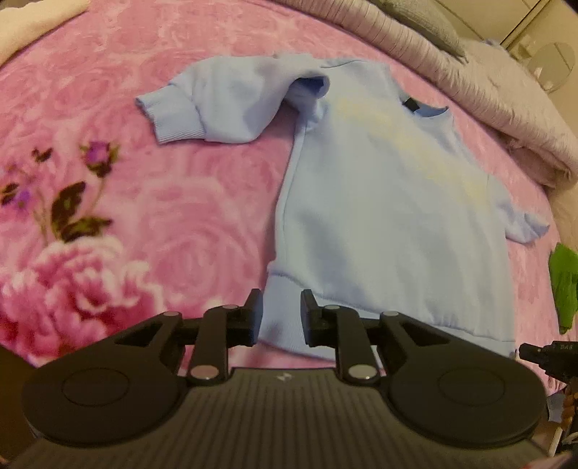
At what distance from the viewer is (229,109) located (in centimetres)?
28.1

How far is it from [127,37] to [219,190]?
0.352 meters

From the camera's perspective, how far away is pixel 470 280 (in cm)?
33.3

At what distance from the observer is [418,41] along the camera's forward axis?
0.553m

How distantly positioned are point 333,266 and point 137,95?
0.302m

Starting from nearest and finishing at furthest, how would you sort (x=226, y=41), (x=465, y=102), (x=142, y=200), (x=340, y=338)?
(x=340, y=338)
(x=142, y=200)
(x=226, y=41)
(x=465, y=102)

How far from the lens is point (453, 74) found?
0.588 metres

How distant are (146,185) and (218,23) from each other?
0.415 m

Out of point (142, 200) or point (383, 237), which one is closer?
point (142, 200)

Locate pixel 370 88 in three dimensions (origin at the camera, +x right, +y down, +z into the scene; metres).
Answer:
(0.170, -0.286, 0.466)

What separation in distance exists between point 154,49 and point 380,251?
0.436 metres

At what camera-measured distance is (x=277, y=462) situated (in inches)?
1.41

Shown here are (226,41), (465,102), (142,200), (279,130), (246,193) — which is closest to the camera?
(142,200)

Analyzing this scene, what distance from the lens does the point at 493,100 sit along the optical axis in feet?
1.968

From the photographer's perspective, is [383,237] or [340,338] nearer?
[340,338]

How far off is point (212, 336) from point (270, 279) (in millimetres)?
146

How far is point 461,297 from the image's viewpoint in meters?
0.304

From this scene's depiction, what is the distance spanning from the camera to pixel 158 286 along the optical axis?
0.194m

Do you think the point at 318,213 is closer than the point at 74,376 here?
No

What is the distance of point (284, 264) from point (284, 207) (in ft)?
0.193

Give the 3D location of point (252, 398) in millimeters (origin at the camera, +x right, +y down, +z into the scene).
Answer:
(-7, 38, 54)

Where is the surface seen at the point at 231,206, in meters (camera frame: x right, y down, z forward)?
(-0.049, -0.025, 0.248)

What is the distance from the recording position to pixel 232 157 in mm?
274
